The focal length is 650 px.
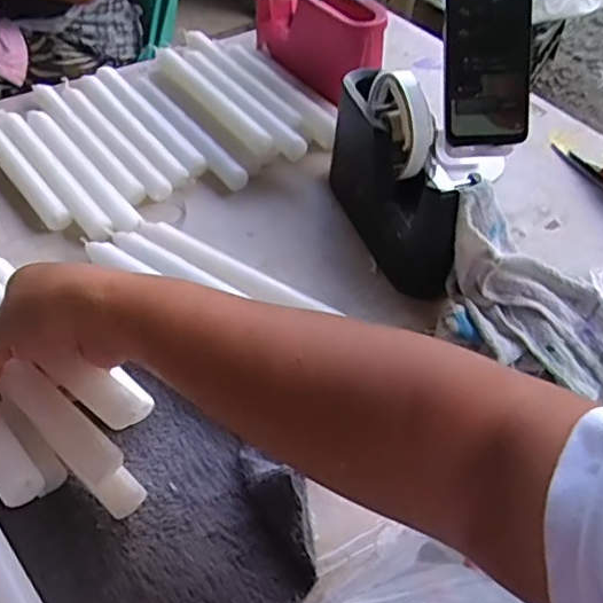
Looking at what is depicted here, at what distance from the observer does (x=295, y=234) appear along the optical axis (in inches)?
22.29

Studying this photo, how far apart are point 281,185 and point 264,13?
0.800 feet

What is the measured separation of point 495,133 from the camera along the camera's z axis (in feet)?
1.885

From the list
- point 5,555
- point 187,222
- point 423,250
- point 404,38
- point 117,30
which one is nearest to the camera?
point 5,555

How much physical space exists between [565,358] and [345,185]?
242 mm

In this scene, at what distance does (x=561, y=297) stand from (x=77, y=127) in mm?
464

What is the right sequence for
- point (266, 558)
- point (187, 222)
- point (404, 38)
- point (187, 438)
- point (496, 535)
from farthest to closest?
point (404, 38) → point (187, 222) → point (187, 438) → point (266, 558) → point (496, 535)

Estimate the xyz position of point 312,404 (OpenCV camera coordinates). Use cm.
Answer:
(0.5, 4.6, 28.9)

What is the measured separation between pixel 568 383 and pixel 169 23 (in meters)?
1.060

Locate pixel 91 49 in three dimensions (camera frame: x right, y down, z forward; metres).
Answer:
(-0.372, -0.446, 1.167)

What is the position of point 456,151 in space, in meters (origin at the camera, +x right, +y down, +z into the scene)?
(0.138, -0.133, 0.575)

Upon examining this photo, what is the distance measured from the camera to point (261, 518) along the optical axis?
0.380m

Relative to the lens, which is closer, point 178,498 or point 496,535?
point 496,535

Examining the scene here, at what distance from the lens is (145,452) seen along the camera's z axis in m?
0.410

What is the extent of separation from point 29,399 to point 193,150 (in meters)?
0.318

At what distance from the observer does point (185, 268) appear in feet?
1.643

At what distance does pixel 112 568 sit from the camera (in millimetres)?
359

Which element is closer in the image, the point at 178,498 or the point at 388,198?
the point at 178,498

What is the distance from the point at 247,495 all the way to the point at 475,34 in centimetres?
42.8

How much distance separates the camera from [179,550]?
36.8 centimetres

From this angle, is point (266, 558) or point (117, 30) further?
point (117, 30)

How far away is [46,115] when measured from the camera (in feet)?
2.095

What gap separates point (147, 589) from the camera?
35.2 centimetres
